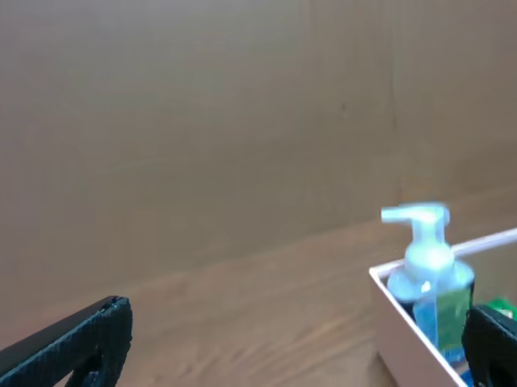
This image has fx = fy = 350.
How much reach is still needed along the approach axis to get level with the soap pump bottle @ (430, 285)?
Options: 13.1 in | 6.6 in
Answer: 6.6 in
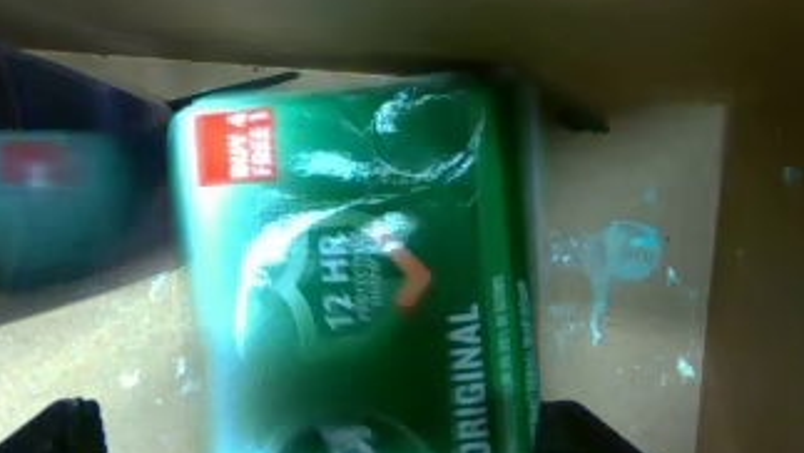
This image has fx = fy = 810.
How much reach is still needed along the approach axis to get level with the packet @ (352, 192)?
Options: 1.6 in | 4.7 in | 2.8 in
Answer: 1.6 in
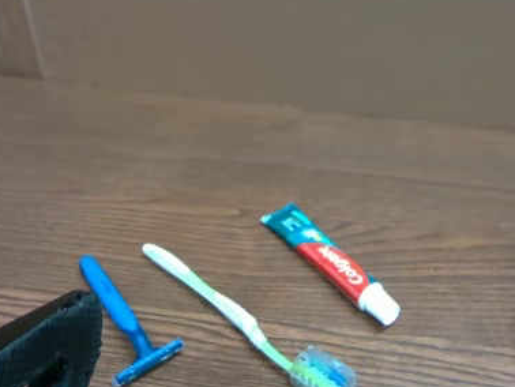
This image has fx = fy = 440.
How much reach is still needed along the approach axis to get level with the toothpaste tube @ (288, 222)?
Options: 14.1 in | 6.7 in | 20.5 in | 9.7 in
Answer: 9.7 in
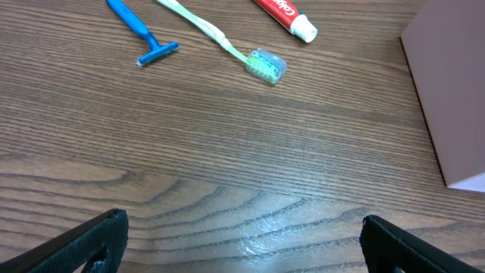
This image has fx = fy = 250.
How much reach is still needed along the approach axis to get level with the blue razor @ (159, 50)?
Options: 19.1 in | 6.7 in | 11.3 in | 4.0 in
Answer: 6.7 in
